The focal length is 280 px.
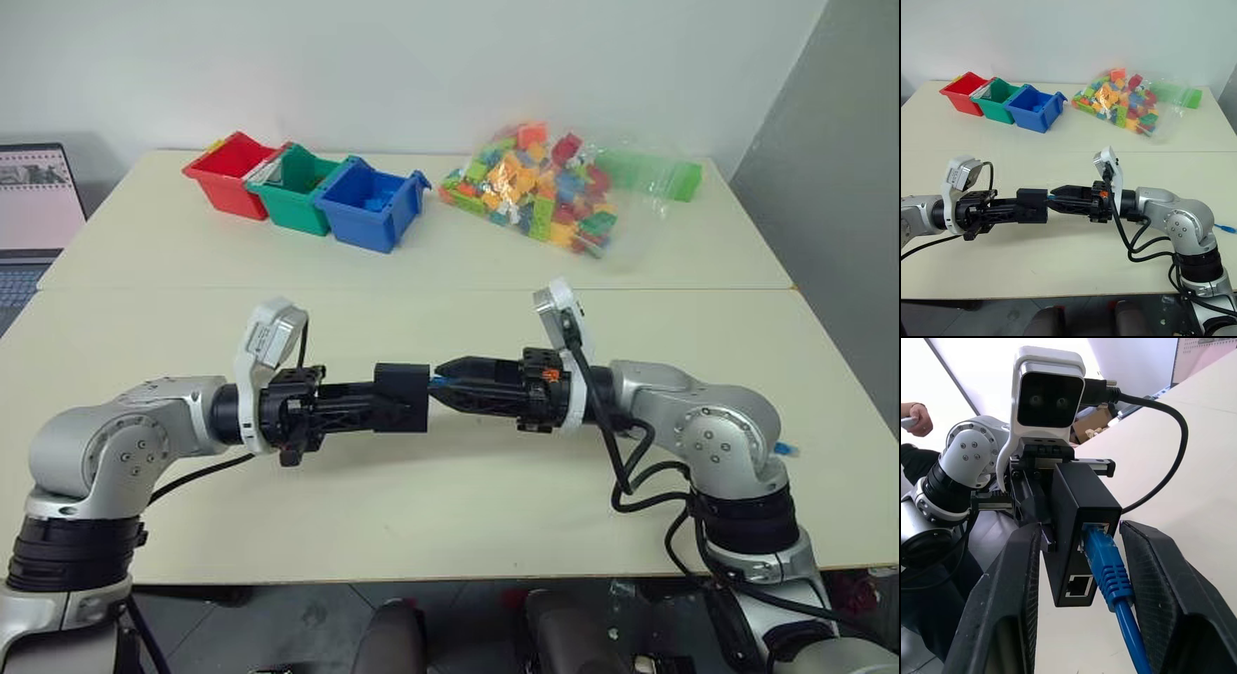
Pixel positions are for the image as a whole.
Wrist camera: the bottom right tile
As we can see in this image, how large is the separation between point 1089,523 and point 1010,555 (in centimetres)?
4.6

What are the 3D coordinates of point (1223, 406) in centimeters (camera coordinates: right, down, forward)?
(24.6, -16.0, 45.2)

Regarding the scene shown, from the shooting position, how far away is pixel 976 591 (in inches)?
2.48

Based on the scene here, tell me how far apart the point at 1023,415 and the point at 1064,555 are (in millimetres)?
96

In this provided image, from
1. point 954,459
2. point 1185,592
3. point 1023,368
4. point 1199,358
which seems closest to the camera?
point 1185,592

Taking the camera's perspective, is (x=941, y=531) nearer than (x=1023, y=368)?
No

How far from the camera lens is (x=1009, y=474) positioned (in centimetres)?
20.2

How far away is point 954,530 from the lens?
1.041 feet

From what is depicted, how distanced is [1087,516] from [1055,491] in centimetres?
3.1

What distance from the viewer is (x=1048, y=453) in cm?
17.2

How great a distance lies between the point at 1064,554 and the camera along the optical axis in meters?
0.12

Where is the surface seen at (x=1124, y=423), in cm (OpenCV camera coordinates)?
(12.2, -18.2, 61.7)

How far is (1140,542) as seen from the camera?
7.9 centimetres

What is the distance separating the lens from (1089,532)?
0.11 m

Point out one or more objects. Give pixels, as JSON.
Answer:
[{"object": "blue Ethernet cable", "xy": [1107, 565]}]

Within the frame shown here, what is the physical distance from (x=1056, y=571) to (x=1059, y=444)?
3.47 inches

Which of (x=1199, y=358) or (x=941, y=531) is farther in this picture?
(x=1199, y=358)

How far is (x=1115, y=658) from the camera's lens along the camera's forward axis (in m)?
0.22
